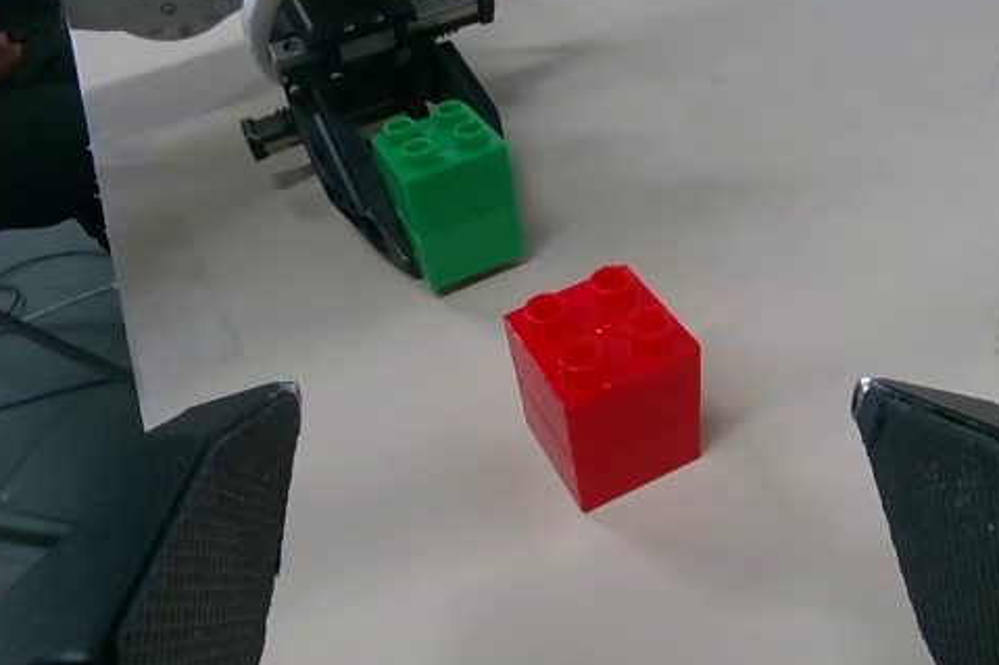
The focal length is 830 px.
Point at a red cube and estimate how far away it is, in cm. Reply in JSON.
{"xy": [607, 384], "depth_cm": 15.9}
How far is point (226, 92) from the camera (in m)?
0.357
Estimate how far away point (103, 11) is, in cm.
29.6
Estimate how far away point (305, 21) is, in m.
0.253
